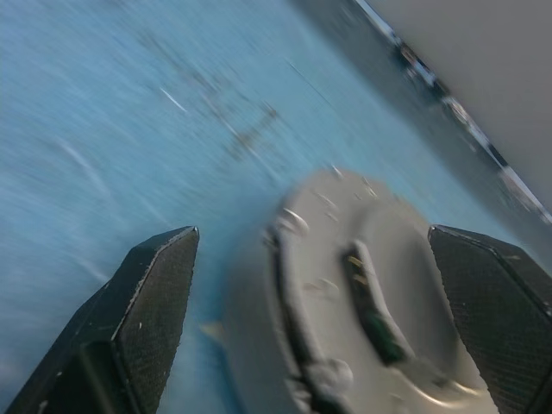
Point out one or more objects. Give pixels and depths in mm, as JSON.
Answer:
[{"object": "lid", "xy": [362, 285], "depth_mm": 92}]

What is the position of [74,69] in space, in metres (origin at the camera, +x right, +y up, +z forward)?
(-0.081, 0.056, 0.134)

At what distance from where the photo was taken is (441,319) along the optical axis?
3.81 inches

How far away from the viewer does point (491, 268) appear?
73mm

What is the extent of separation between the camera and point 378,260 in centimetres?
9.7

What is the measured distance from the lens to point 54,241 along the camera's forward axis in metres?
0.10

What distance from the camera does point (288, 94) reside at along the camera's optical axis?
24.1 centimetres

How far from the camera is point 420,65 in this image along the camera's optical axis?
509 mm

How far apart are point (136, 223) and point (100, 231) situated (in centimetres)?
1.2

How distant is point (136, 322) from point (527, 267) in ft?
0.26

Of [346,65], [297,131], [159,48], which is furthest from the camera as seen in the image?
[346,65]

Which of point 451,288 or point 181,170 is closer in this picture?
point 451,288

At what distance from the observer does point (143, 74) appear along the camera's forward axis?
157mm

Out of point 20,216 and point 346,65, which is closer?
point 20,216

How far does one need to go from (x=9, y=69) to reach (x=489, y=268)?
15.9 cm

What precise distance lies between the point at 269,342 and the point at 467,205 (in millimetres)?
349

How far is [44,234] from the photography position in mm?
96

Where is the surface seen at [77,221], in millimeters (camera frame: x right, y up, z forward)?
(-61, -3, 103)
